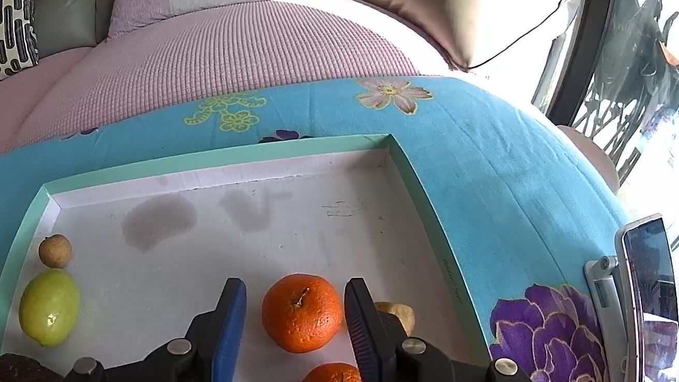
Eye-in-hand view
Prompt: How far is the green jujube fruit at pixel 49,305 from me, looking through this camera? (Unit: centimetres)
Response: 13.8

